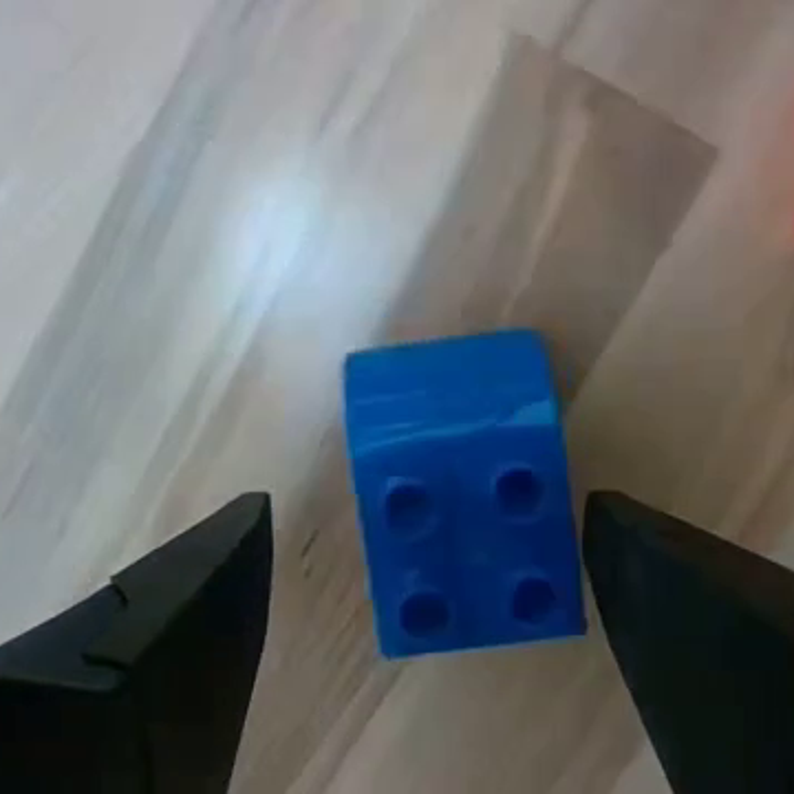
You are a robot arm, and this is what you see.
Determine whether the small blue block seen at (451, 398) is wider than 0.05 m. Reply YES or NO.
NO
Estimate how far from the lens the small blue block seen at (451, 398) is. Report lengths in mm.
107 mm
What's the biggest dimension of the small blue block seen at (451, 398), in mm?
48 mm
